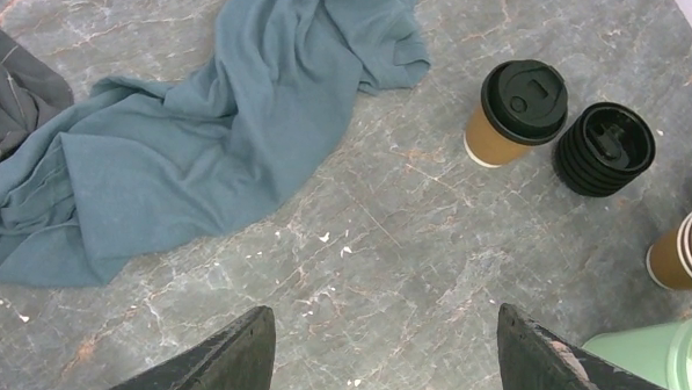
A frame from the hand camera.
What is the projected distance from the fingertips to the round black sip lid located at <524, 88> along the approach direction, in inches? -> 13.4
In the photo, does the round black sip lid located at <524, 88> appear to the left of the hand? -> no
